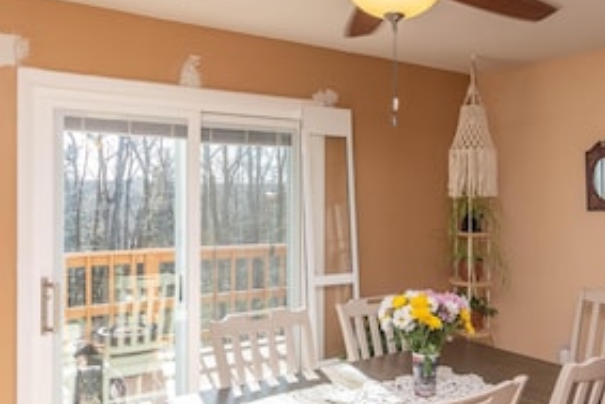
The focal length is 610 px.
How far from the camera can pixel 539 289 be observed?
3.85 metres

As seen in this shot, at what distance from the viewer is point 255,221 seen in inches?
139

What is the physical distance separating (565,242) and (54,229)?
287 centimetres

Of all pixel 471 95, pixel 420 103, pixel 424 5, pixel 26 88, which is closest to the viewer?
pixel 424 5

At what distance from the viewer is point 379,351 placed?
306 centimetres

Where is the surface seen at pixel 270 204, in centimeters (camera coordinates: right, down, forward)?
(-15, 1, 359)

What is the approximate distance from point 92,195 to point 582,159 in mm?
2762

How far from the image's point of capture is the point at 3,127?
2.90 meters

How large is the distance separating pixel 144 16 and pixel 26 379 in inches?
70.3

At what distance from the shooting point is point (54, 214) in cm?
300

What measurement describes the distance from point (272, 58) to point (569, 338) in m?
2.50

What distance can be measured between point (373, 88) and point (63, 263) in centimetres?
206

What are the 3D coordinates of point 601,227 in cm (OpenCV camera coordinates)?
(182, 16, 346)

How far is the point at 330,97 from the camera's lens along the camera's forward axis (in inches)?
148

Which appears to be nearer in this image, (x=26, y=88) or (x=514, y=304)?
(x=26, y=88)

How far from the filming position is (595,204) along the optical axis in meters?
3.47

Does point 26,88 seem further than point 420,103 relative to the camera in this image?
No

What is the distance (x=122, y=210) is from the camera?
3.18 metres

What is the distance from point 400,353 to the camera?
291cm

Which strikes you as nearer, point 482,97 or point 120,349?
point 120,349

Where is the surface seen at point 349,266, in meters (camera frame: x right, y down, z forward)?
(0.31, 0.39, 3.73)

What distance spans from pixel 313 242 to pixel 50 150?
1429 mm

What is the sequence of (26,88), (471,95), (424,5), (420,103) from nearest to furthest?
(424,5)
(26,88)
(471,95)
(420,103)
